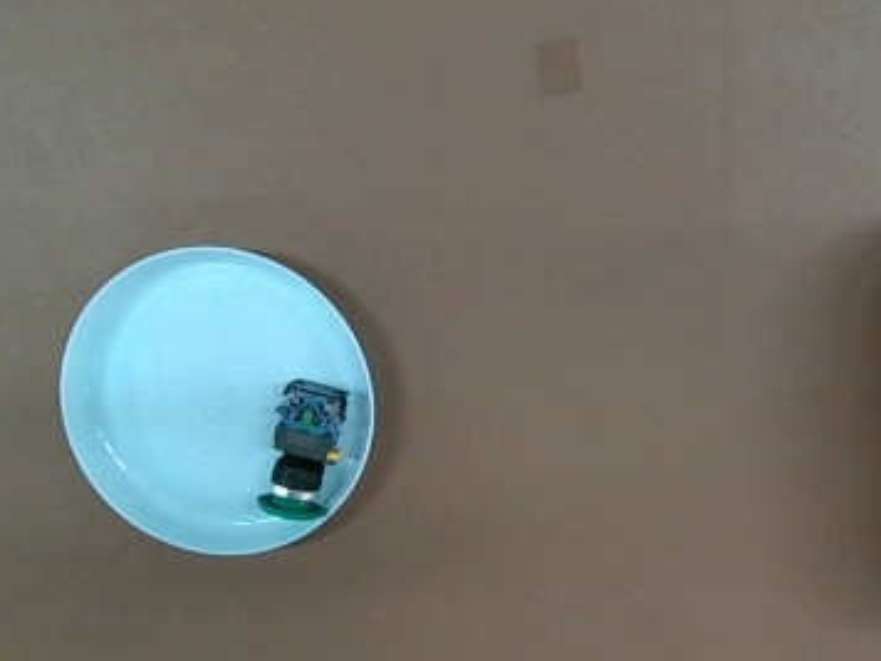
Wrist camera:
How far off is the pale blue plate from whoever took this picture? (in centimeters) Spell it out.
fifty-seven centimetres
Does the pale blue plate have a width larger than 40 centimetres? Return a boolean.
false
